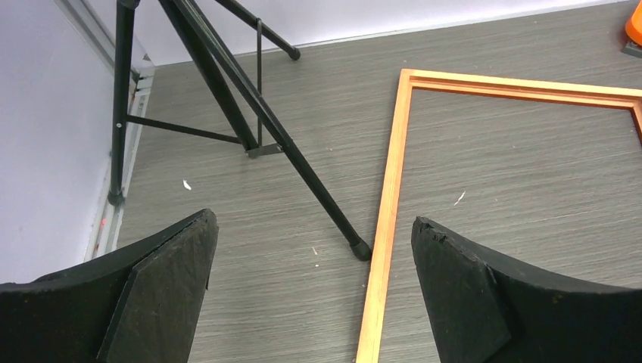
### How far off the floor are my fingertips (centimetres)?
22.6 centimetres.

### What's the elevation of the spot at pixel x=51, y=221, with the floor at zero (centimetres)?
3.3 centimetres.

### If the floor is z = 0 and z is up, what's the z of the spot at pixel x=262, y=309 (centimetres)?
0.0 centimetres.

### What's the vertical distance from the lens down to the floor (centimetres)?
36.2 centimetres.

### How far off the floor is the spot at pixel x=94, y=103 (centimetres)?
3.2 centimetres.

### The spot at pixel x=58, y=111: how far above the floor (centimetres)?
7.7 centimetres.

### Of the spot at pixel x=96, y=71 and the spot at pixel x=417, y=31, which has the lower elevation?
The spot at pixel x=417, y=31.

